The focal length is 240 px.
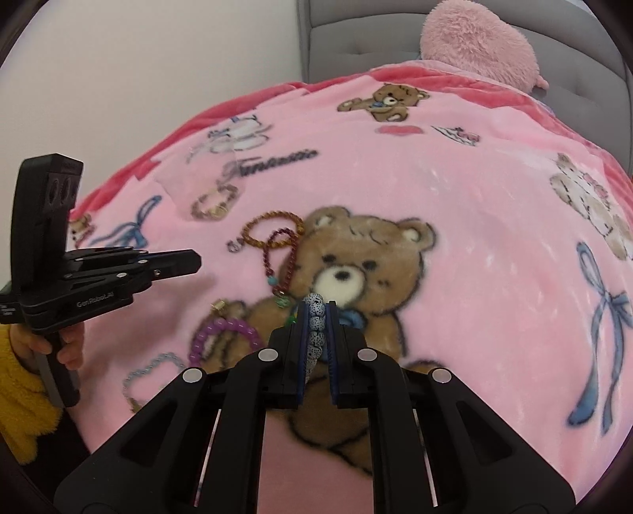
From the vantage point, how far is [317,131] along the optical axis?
1.374ft

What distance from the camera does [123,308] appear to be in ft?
0.675

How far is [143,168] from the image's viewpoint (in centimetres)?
49.7

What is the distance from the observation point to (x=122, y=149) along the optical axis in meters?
0.574

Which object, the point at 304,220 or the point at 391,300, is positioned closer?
the point at 391,300

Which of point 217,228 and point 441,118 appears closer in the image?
point 217,228

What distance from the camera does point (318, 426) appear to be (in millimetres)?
118

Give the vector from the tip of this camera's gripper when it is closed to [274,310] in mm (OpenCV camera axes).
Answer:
(-33, 11, 55)

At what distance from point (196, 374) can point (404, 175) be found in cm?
29.4

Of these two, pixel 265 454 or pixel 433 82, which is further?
pixel 433 82

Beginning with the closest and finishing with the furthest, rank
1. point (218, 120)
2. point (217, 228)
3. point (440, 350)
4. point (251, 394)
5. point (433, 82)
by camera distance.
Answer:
point (251, 394), point (440, 350), point (217, 228), point (433, 82), point (218, 120)

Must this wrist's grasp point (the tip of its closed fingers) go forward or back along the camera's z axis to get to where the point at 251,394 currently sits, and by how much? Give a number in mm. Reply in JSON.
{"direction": "back", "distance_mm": 69}

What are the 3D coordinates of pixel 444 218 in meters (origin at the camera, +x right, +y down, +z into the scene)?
(0.130, -0.031, 0.219)

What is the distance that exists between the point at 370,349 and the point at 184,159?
0.538 metres

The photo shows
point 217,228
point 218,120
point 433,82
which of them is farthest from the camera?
point 218,120

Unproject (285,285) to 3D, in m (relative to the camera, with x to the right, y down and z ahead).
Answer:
(-0.024, 0.030, 0.201)

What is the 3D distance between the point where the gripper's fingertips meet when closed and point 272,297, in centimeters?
7.4

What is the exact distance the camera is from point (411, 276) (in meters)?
0.181

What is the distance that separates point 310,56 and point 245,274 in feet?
3.961

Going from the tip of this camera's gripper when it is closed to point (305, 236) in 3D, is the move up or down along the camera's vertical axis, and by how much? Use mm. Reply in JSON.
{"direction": "up", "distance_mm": 49}

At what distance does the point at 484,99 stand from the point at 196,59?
950 mm

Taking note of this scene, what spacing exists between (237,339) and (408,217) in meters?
0.194

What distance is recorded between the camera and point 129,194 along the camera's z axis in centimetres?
42.7

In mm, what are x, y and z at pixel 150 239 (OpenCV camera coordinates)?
(-238, -14, 295)

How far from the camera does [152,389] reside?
0.140 m

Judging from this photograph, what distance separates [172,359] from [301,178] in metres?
0.263

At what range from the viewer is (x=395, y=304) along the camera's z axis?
0.547ft
